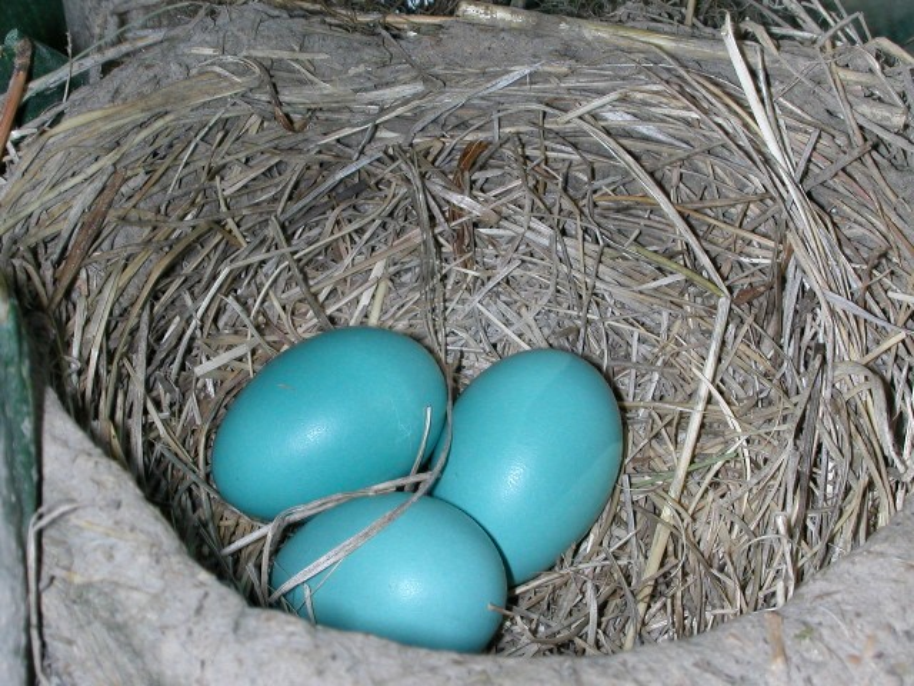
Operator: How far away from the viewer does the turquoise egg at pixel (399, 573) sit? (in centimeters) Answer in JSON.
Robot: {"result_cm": 18.4}
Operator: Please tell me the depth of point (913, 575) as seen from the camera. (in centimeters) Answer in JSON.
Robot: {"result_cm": 16.6}
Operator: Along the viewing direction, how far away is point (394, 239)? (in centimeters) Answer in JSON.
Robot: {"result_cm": 23.2}
